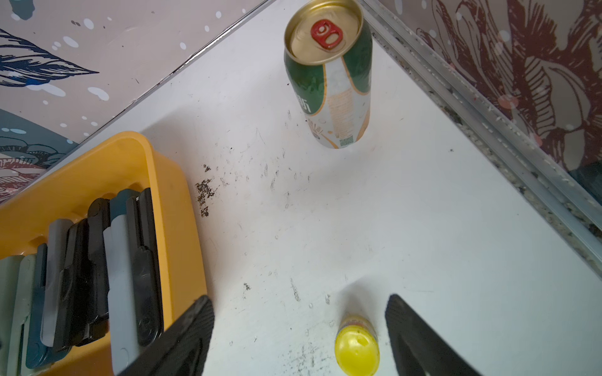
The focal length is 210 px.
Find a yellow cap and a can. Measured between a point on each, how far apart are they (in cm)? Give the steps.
Yellow cap: pixel (356, 346), depth: about 15.9 cm
Can: pixel (327, 33), depth: about 14.0 cm
Offset in the image plane: about 20.9 cm
Depth offset = 15.9 - 14.0 = 1.9 cm
Straight-line distance = sqrt(offset in the image plane^2 + depth offset^2) = sqrt(20.9^2 + 1.9^2) = 21.0 cm
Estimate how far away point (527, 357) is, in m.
0.157
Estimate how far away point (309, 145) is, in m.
0.253
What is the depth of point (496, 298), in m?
0.171
